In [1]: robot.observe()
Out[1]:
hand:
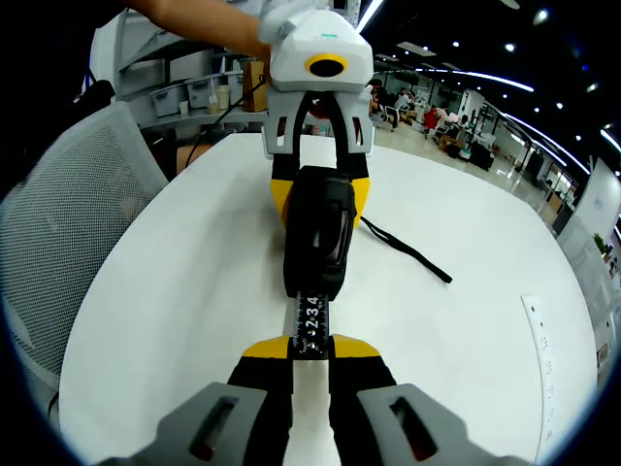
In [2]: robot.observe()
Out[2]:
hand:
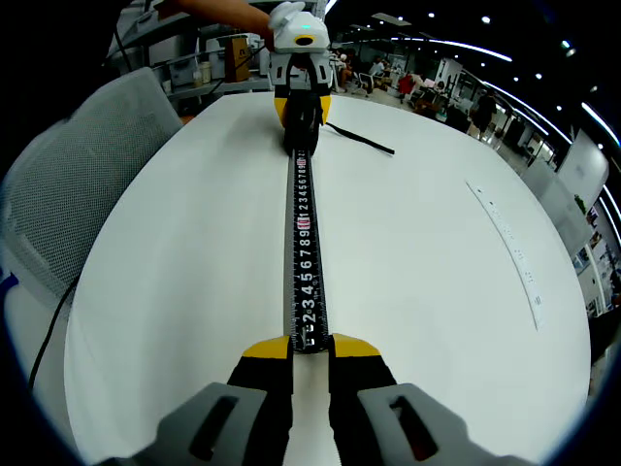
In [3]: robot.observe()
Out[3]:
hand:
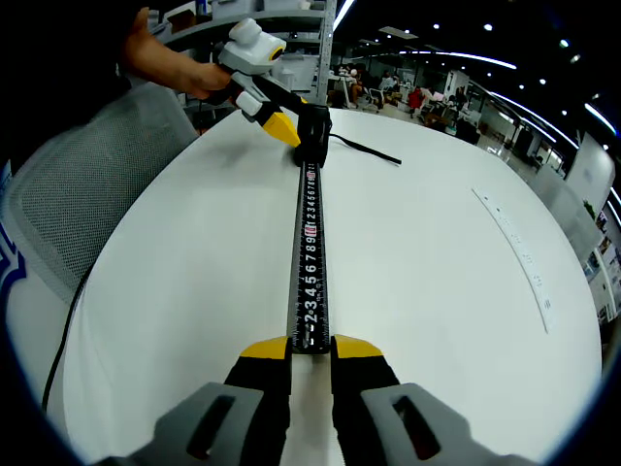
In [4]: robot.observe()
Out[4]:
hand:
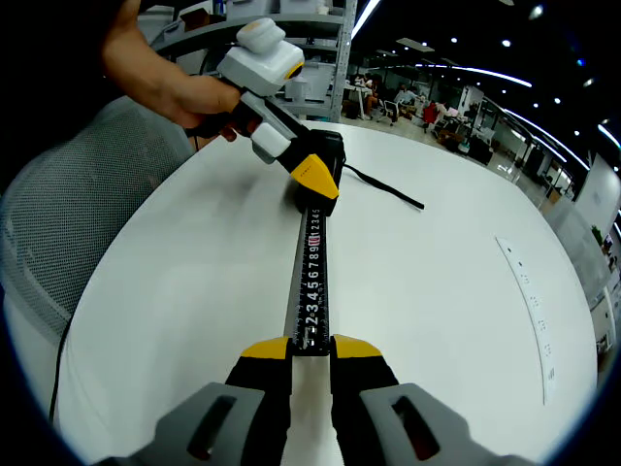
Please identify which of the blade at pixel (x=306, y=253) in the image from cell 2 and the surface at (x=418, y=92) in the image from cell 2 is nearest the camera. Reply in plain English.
Looking at the blade at pixel (x=306, y=253) in the image from cell 2 and the surface at (x=418, y=92) in the image from cell 2, what sits nearer the lens is the blade at pixel (x=306, y=253) in the image from cell 2.
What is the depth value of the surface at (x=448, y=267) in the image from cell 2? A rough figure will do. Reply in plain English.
The range from the camera to the surface at (x=448, y=267) in the image from cell 2 is 18 cm.
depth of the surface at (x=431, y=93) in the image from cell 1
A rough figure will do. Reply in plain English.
Judging by eye, the surface at (x=431, y=93) in the image from cell 1 is 389 cm from the camera.
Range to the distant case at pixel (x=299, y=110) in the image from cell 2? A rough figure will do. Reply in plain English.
The camera is separated from the distant case at pixel (x=299, y=110) in the image from cell 2 by 23 cm.
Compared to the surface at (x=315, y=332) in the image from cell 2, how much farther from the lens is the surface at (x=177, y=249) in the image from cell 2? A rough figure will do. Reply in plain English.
The camera's distance to the surface at (x=177, y=249) in the image from cell 2 is greater than its distance to the surface at (x=315, y=332) in the image from cell 2 by 4 cm.
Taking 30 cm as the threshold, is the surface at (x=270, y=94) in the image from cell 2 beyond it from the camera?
Yes
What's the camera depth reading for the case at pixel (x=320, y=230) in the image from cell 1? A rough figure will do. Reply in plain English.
The distance from the camera to the case at pixel (x=320, y=230) in the image from cell 1 comes out to 15 cm.
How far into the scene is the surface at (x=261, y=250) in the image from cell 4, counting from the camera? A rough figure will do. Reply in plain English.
The z-distance from the camera to the surface at (x=261, y=250) in the image from cell 4 is 20 cm.
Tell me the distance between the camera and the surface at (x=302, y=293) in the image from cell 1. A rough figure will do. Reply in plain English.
The camera is separated from the surface at (x=302, y=293) in the image from cell 1 by 15 cm.
